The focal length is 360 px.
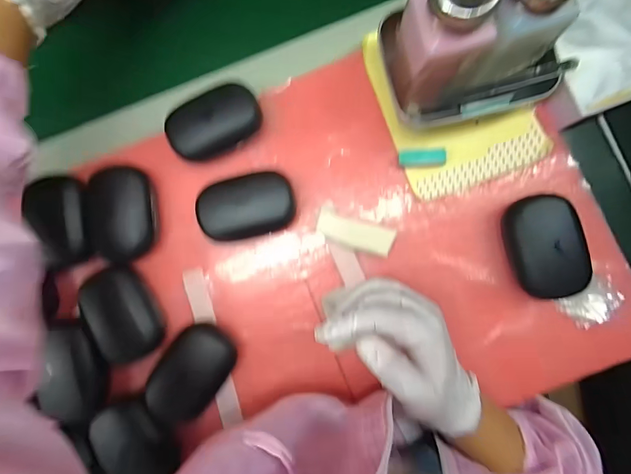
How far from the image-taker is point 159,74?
1.387 feet

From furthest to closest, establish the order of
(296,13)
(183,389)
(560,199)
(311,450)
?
(296,13)
(183,389)
(560,199)
(311,450)

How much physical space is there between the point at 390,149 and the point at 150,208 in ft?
0.729

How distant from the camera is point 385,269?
0.326 meters

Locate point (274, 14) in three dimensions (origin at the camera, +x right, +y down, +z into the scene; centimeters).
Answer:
(-5.4, -29.7, 46.6)

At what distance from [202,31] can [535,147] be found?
0.394 metres

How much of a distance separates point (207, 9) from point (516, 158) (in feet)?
1.268

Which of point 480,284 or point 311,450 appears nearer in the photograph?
point 311,450

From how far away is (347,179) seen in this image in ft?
1.086

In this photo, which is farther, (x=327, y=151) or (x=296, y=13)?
(x=296, y=13)

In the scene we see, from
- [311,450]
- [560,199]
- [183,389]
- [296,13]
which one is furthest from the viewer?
[296,13]

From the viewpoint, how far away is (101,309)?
319 millimetres

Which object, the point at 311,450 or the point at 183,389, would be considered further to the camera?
the point at 183,389

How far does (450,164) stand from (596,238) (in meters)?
0.141

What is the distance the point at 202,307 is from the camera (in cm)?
33.9

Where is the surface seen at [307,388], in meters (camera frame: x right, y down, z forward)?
(-0.007, 0.136, 0.337)

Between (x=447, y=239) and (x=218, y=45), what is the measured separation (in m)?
0.372

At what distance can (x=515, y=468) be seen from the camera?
0.906 feet

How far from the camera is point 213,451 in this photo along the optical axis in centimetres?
19.3

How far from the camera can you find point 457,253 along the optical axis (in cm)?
32.1

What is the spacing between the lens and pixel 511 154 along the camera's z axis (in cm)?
31.2

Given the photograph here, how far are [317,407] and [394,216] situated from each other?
6.69 inches

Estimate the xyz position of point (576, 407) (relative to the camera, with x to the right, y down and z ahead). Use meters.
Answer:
(0.356, 0.230, 0.502)
